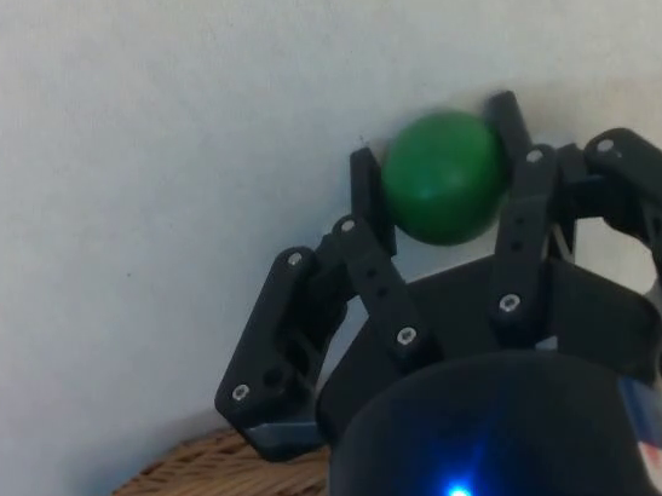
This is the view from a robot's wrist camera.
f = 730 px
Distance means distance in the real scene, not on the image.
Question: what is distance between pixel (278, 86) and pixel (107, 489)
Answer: 24.5 cm

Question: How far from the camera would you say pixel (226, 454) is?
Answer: 32.7 cm

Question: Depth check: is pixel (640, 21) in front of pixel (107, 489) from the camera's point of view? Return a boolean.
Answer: True

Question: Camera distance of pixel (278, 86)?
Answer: 25.0 cm

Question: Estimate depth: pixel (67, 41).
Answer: 24.7 cm

